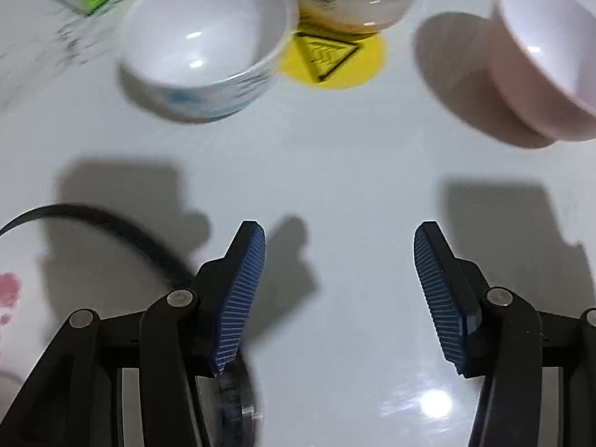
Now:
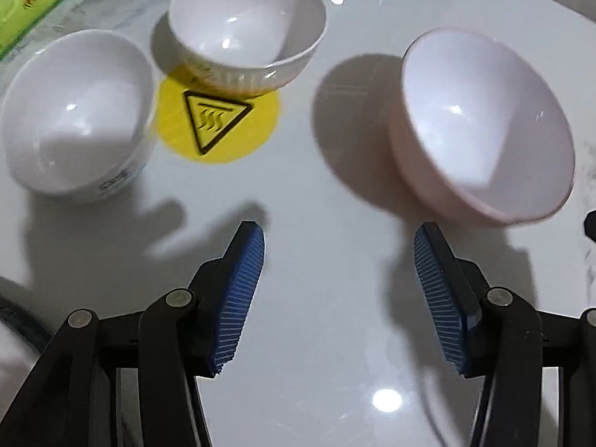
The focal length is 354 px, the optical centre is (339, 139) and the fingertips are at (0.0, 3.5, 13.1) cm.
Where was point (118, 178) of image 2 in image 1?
[255, 82]
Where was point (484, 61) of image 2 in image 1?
[555, 10]
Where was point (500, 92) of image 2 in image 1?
[570, 37]
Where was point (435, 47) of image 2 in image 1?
out of view
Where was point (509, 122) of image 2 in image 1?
[580, 64]
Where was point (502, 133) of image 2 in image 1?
[575, 74]
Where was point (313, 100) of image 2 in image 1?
[413, 45]
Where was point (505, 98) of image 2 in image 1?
[575, 42]
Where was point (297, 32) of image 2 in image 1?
out of view
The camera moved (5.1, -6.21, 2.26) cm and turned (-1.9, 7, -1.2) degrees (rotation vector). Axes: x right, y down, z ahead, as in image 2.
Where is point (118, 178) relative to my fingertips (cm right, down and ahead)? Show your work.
Same point in image 1: (255, 82)
Lens distortion: too large to triangulate
Estimated depth ≈ 16.2 cm
Right of the camera ≈ -11.8 cm
Down from the camera ≈ 2.1 cm
Offset = (right, down, depth) - fingertips = (-11.8, 2.1, 16.2) - (0.0, 3.5, 13.1) = (-11.8, -1.4, 3.1) cm
Between the fingers? no
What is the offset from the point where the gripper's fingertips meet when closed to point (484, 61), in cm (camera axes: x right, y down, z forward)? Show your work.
Same point in image 1: (555, 10)
Lens distortion: too large to triangulate
Estimated depth ≈ 26.0 cm
Right of the camera ≈ 11.6 cm
Down from the camera ≈ -6.2 cm
Offset = (right, down, depth) - fingertips = (11.6, -6.2, 26.0) - (0.0, 3.5, 13.1) = (11.6, -9.7, 12.9) cm
Between the fingers? no
